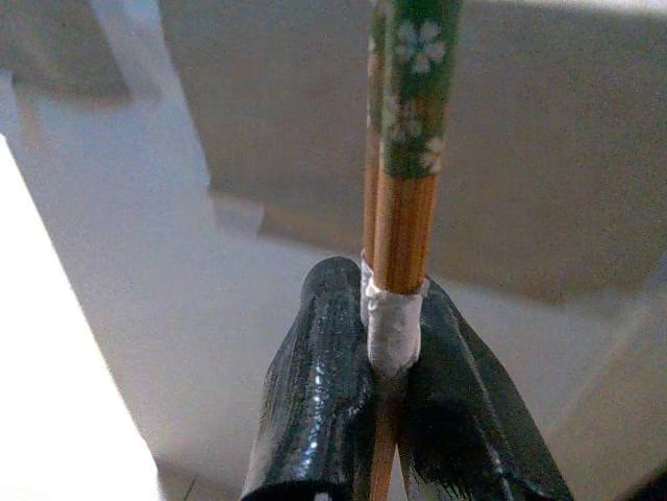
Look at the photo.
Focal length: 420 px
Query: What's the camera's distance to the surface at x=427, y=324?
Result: 7.1 centimeters
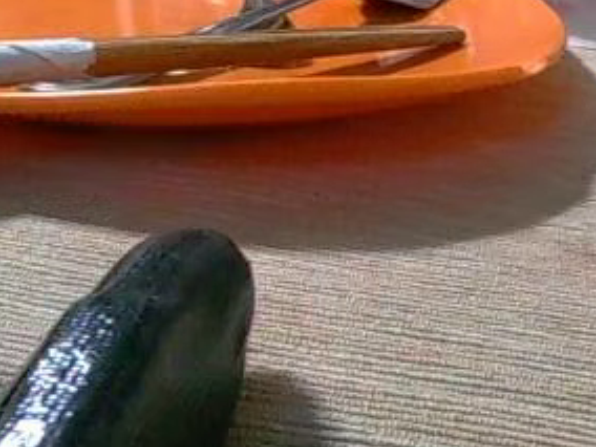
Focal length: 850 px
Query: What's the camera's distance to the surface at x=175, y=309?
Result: 8.0 centimeters
